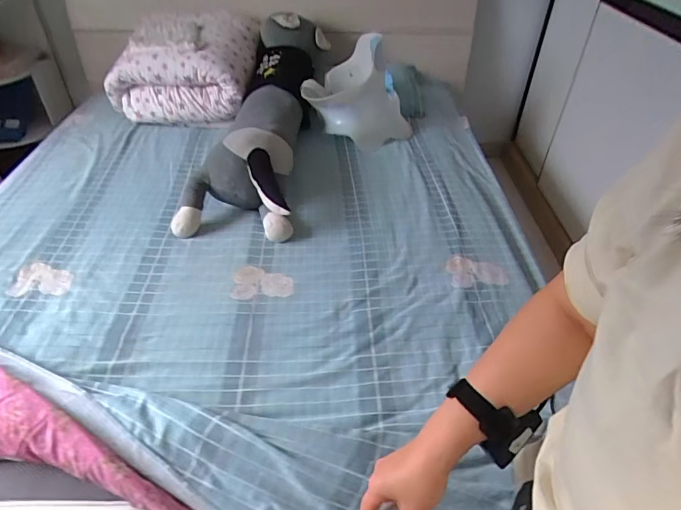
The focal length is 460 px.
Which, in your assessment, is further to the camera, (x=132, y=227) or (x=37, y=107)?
(x=37, y=107)

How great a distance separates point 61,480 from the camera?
32.88 inches

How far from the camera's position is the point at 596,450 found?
243 mm

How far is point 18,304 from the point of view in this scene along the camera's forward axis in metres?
1.091

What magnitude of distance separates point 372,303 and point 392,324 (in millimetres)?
74

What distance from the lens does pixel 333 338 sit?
1034 millimetres

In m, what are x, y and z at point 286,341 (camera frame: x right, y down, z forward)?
(-0.121, 0.195, 1.024)

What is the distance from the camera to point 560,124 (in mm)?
1808

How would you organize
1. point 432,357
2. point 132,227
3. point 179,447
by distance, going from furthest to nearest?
point 132,227, point 432,357, point 179,447

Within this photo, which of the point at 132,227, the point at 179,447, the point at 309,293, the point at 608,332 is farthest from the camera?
the point at 132,227

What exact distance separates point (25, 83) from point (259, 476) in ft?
6.910

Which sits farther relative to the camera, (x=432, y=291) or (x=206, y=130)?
(x=206, y=130)

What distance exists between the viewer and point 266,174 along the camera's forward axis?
1351 millimetres

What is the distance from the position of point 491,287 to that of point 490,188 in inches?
18.33

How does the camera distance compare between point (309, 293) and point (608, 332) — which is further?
point (309, 293)

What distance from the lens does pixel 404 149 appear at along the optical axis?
1.632 m

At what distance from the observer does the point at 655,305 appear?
0.778 ft

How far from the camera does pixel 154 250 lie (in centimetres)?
124.5

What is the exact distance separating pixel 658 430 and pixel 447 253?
105.6cm

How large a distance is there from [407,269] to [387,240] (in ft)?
0.406

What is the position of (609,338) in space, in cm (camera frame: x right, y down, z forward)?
(15.1, 4.7, 25.6)

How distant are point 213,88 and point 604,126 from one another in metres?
1.481

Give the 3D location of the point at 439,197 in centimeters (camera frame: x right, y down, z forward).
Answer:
(31.1, -18.1, 143.0)
